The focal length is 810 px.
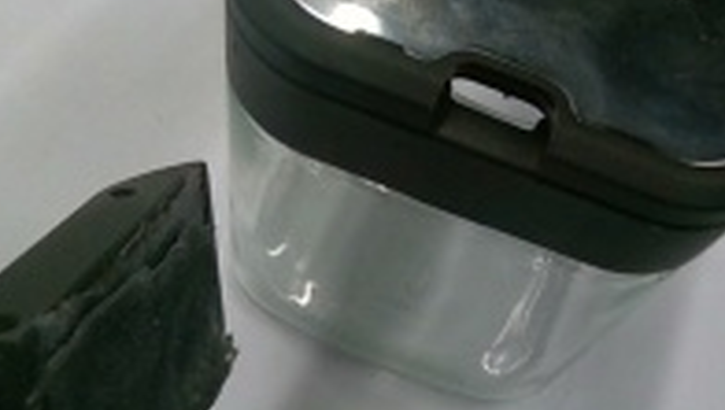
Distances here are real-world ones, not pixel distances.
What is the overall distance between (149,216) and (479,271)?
5.3cm

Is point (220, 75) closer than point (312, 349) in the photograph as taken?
No

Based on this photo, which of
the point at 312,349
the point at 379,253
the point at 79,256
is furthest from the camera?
the point at 312,349

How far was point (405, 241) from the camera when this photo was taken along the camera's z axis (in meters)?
0.118

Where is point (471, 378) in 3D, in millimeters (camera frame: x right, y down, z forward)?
(21, 33, 150)

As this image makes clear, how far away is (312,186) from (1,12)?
11.6cm

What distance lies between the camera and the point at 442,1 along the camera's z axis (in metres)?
0.095

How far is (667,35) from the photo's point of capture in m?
0.097

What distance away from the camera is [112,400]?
73 millimetres

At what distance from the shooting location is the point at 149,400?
3.09 inches

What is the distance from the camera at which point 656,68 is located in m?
0.095

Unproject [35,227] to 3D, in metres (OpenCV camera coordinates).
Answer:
(-0.063, 0.004, 0.168)

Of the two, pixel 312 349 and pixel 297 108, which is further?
pixel 312 349

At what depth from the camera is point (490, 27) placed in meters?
0.094

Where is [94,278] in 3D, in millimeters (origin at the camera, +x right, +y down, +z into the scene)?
(-22, 6, 72)

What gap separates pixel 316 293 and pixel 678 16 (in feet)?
0.252

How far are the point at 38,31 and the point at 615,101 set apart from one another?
14.5 cm

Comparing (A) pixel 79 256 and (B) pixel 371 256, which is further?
(B) pixel 371 256

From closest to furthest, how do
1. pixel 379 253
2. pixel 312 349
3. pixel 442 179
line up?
pixel 442 179 < pixel 379 253 < pixel 312 349

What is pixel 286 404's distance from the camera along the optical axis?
155 millimetres

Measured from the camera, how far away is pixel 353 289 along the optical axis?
13.6cm
